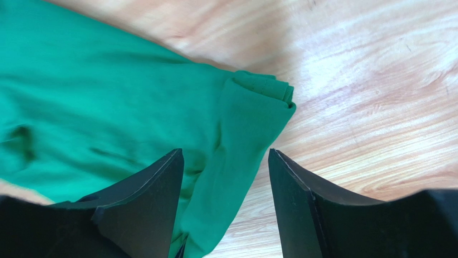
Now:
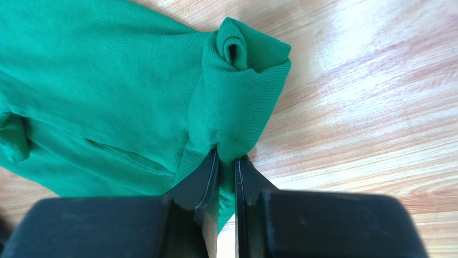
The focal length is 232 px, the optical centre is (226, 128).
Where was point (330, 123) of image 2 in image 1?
[302, 141]
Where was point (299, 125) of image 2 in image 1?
[280, 144]
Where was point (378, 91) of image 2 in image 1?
[333, 118]
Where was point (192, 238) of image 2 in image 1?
on the gripper
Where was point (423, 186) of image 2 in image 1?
[369, 184]
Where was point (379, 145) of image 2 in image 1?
[337, 156]
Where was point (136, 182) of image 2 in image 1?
hidden
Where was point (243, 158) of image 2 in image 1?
on the gripper
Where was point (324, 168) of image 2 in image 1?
hidden
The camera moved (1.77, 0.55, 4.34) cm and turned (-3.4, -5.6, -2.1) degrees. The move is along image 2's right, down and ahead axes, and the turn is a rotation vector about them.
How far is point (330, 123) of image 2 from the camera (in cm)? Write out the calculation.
Match in image 1: (302, 141)
Lens distortion: small
Without the rotation = (302, 141) rotated by (3.4, 5.6, 2.1) degrees = (328, 131)
Shift in y = 131 - 123 = 8 px, too small to triangulate
Estimated depth ~ 13.8 cm
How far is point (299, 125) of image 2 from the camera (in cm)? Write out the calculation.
Match in image 1: (280, 144)
Lens distortion: small
Without the rotation = (280, 144) rotated by (3.4, 5.6, 2.1) degrees = (304, 133)
Shift in y = 133 - 125 = 8 px, too small to triangulate
Estimated depth ~ 14.4 cm
